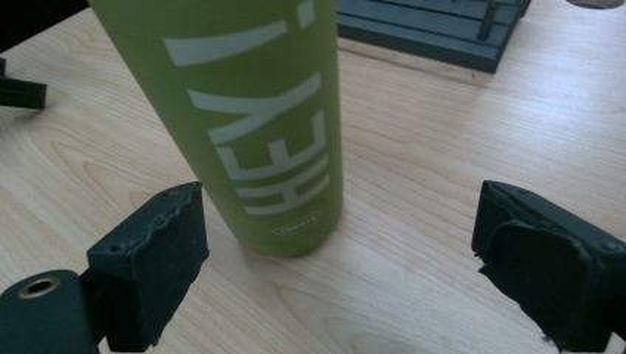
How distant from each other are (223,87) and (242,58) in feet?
0.033

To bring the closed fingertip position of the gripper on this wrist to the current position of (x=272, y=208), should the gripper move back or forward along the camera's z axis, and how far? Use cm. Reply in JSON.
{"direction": "forward", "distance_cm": 2.1}

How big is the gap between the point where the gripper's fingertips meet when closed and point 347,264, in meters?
0.077

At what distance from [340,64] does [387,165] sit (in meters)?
0.123

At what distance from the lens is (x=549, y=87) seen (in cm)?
24.1

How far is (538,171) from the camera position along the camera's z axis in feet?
0.650

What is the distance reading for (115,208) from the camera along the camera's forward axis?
219 millimetres

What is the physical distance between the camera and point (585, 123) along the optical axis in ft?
0.712

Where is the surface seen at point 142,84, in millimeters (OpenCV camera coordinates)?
(-51, -27, 95)

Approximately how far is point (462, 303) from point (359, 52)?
0.749 ft

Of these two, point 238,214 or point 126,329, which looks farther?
point 238,214

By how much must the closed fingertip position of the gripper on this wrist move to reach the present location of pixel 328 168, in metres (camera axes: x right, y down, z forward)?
(-0.002, -0.010, 0.024)

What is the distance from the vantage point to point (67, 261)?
0.651ft

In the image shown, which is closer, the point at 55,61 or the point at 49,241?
the point at 49,241

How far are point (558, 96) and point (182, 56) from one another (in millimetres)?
265

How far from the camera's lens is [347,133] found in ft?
0.775

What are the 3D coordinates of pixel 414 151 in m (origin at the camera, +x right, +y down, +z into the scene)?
(0.069, -0.017, 0.219)

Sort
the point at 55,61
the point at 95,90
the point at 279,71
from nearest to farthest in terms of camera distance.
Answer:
1. the point at 279,71
2. the point at 95,90
3. the point at 55,61

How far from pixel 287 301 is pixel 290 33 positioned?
0.134 m

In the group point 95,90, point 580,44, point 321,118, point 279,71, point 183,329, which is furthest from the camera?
point 95,90

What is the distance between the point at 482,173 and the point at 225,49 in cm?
18.0

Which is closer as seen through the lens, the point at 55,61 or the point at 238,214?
the point at 238,214

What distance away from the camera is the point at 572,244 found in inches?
2.40

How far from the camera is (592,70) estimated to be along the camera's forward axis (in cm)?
24.7

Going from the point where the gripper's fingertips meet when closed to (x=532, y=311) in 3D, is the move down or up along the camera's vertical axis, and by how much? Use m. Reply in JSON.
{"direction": "down", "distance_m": 0.024}

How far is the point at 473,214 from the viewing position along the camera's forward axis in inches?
7.33

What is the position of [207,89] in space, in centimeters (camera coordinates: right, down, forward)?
(-2.8, -2.4, 8.7)
